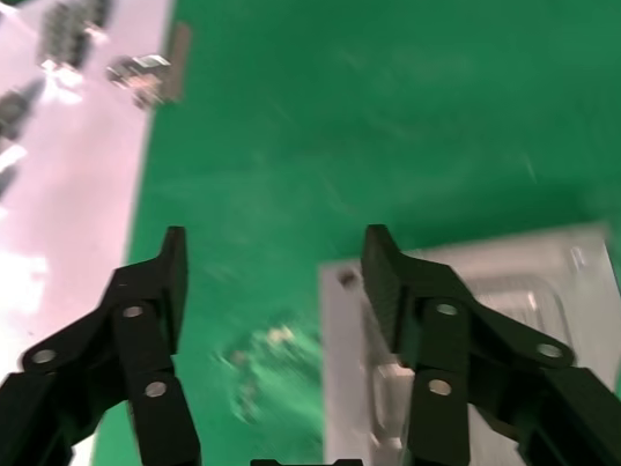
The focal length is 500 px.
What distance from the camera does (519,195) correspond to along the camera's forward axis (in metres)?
0.239

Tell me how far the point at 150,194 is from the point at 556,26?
0.243 m

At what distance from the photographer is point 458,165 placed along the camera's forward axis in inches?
10.00

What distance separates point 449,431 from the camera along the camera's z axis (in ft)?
0.291

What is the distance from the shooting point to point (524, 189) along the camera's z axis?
239 millimetres

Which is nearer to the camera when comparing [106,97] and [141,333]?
[141,333]

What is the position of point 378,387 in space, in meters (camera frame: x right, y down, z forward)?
(0.028, 0.066, 0.222)

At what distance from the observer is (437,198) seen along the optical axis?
0.251 meters

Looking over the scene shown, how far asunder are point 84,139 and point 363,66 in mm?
338

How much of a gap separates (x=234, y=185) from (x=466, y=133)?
5.05 inches

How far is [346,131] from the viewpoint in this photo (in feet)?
0.932

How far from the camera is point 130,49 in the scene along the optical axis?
0.543 meters

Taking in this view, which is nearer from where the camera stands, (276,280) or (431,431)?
(431,431)

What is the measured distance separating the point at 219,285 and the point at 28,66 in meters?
0.523

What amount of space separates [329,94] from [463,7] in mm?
86

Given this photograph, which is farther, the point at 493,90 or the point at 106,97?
the point at 106,97

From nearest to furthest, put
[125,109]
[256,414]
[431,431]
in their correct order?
[431,431]
[256,414]
[125,109]

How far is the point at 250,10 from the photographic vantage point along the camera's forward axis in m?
0.351

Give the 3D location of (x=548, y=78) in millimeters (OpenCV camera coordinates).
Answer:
(113, -74, 257)

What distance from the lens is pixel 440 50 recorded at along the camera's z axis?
28.4cm

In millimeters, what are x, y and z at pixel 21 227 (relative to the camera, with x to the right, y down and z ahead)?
(-298, -6, 483)

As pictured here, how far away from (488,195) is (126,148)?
35.5 centimetres

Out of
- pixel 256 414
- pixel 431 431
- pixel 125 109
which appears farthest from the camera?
pixel 125 109
